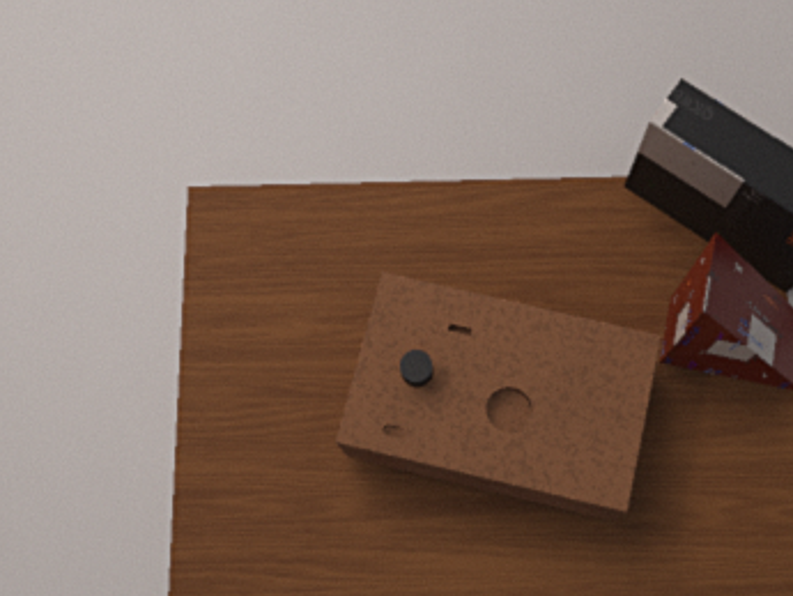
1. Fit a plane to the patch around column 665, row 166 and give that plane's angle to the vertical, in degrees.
0 deg
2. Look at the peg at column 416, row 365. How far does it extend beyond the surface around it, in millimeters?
15 mm
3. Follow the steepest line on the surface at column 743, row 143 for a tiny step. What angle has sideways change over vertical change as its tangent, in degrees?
90 deg
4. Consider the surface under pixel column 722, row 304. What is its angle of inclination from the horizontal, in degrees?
52 deg
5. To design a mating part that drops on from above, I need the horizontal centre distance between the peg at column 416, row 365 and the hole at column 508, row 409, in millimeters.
53 mm
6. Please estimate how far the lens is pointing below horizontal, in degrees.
73 deg
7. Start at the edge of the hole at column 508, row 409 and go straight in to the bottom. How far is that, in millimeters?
8 mm
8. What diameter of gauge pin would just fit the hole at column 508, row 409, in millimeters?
24 mm
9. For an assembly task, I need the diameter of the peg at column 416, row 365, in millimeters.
17 mm
